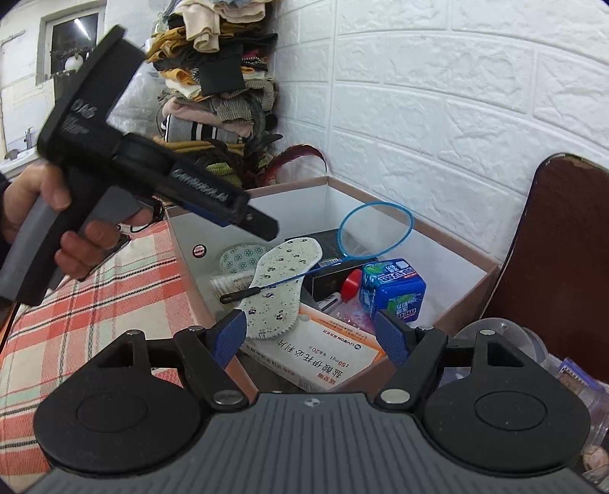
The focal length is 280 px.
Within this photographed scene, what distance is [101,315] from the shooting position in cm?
31.9

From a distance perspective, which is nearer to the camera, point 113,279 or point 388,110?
point 388,110

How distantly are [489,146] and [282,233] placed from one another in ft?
1.046

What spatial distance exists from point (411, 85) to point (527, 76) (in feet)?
0.472

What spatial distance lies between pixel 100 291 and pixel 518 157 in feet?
1.886

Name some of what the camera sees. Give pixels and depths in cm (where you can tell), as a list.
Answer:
- orange-white medicine box (324, 353): 20.7 cm
- floral insole (274, 308): 24.7 cm
- small blue net (375, 232)
- blue tub (394, 289): 27.1 cm

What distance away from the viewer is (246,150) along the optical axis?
0.495m

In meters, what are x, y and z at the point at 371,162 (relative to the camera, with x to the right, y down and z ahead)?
(0.081, -0.116, 0.381)

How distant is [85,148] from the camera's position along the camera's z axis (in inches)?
4.36

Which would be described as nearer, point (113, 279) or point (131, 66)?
point (131, 66)

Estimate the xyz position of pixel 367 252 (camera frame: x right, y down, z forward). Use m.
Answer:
(0.077, 0.010, 0.400)

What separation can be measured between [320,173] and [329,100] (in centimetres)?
13.0

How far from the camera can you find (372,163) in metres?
0.381

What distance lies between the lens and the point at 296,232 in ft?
1.508

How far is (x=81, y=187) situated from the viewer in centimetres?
12.7

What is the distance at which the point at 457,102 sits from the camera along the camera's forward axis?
244mm

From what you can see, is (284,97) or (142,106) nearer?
(284,97)

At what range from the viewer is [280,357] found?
8.09 inches
